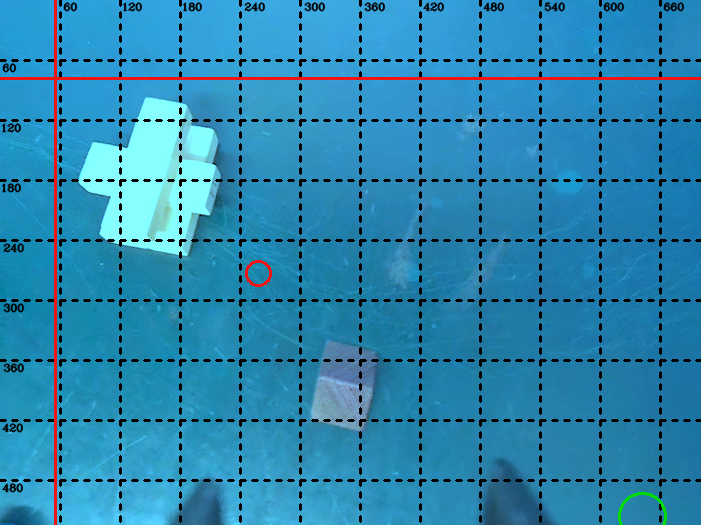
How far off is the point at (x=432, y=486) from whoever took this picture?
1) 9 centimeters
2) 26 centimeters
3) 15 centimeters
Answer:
2) 26 centimeters
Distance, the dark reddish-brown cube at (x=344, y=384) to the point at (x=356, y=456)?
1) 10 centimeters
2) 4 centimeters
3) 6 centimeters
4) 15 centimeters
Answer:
2) 4 centimeters
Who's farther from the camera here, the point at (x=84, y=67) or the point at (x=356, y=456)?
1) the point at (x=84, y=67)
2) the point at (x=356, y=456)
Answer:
1) the point at (x=84, y=67)
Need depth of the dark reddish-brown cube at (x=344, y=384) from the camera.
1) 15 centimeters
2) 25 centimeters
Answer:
2) 25 centimeters
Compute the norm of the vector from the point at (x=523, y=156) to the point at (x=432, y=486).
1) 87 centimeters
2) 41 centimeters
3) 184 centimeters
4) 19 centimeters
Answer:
4) 19 centimeters
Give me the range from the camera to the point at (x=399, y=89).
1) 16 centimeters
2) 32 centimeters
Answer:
2) 32 centimeters
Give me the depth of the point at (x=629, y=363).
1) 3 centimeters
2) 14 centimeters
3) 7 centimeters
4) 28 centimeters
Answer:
4) 28 centimeters
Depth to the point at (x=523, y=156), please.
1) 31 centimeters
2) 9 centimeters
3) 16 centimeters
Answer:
1) 31 centimeters
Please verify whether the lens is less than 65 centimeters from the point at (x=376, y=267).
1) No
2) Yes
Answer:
2) Yes
